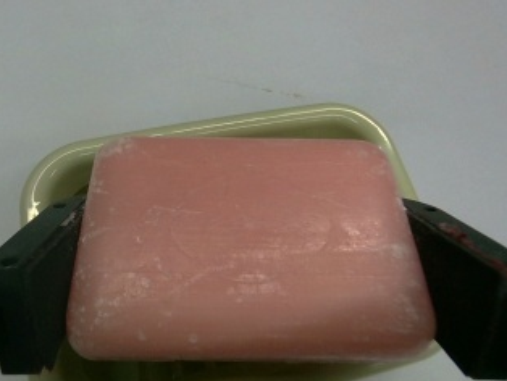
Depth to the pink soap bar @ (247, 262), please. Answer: 7.2 cm
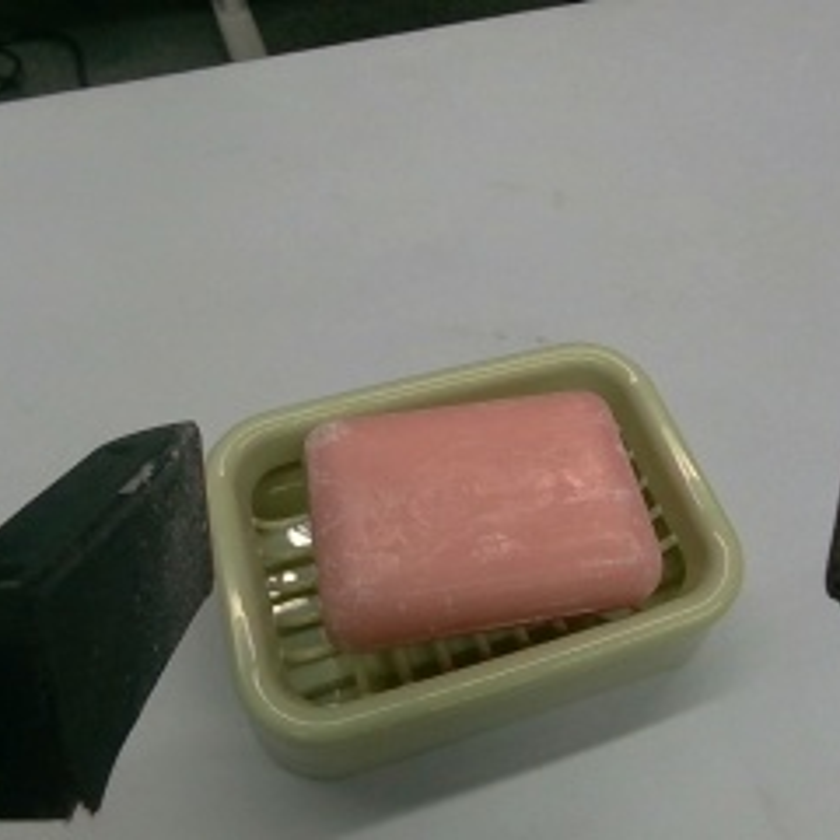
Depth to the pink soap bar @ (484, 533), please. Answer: 16.6 cm
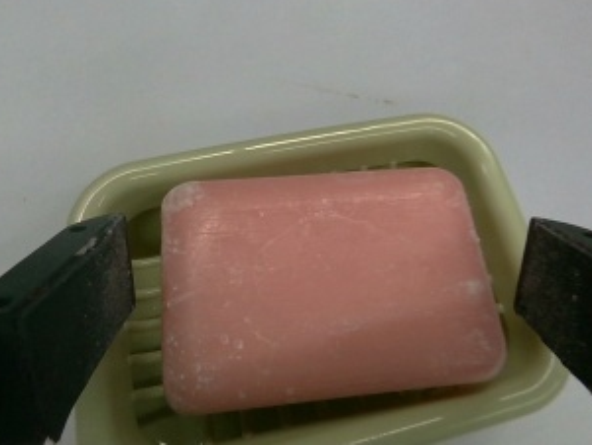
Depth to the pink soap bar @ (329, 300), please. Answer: 9.3 cm
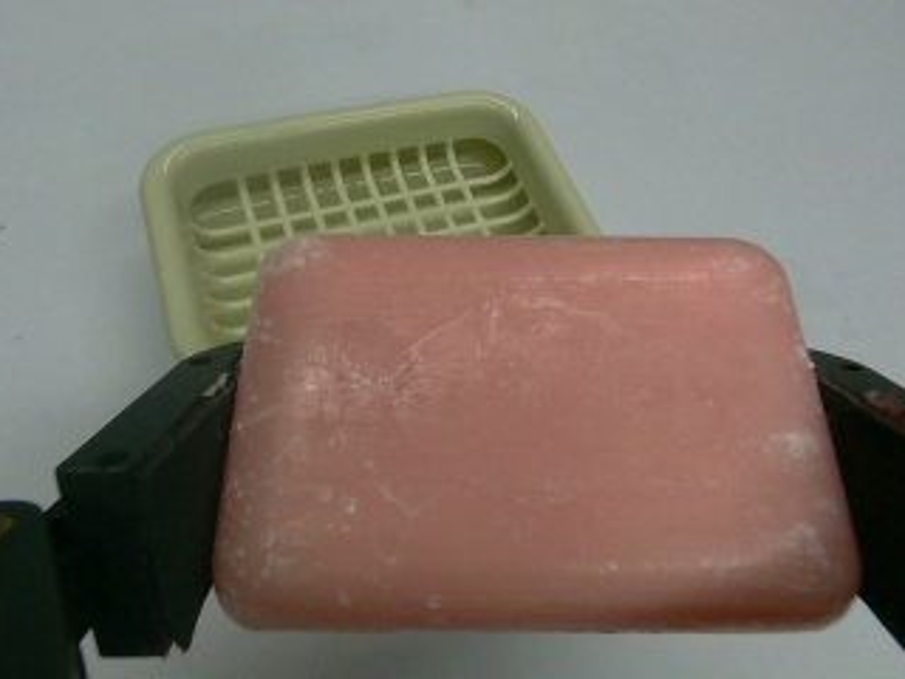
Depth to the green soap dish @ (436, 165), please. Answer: 20.7 cm
